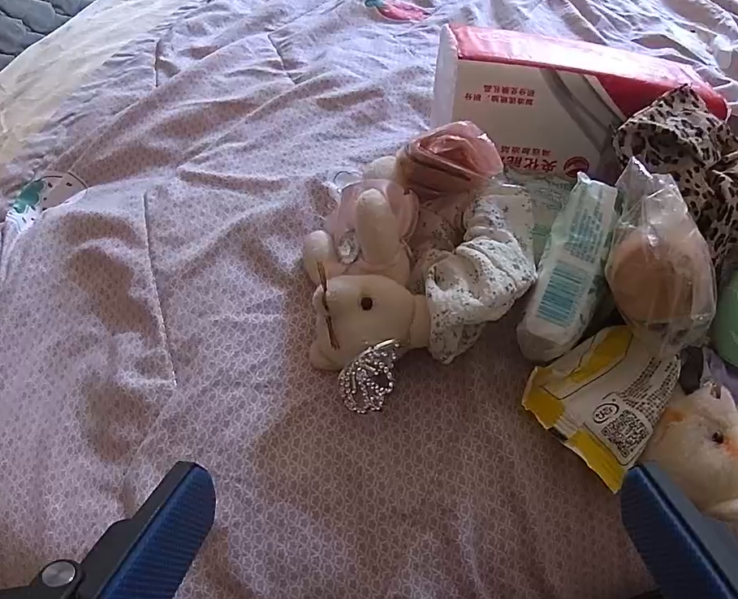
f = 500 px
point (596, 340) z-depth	20.0 cm
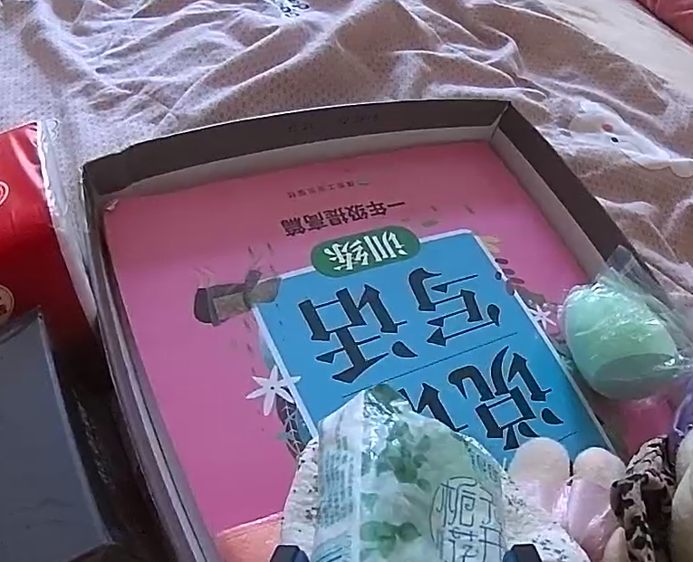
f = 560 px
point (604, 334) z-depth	20.5 cm
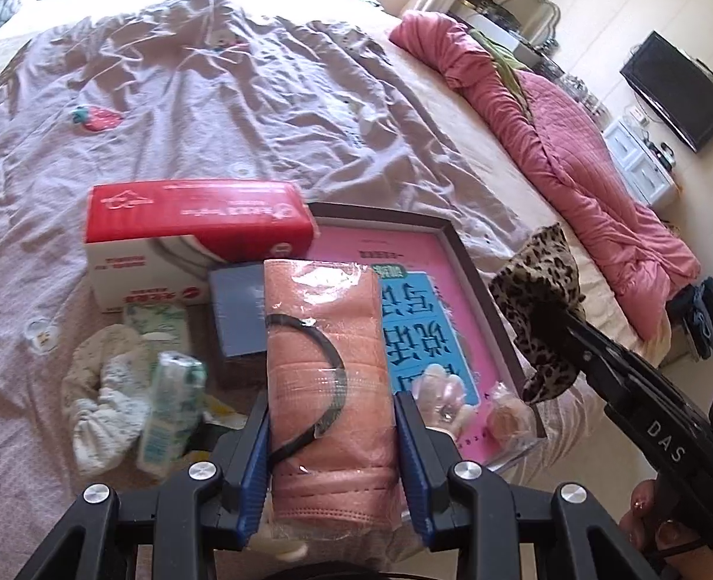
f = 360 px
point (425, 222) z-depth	45.1 cm
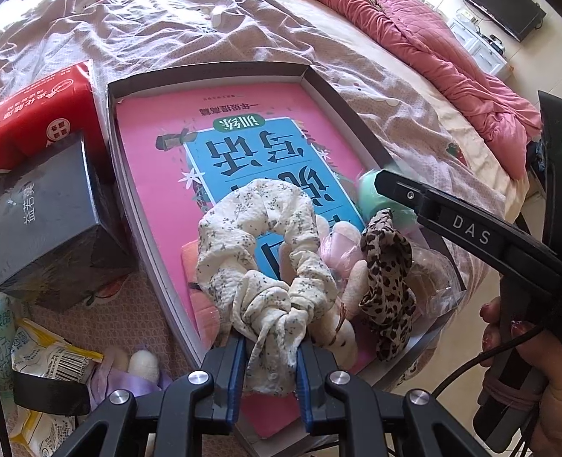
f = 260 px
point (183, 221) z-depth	16.7 cm
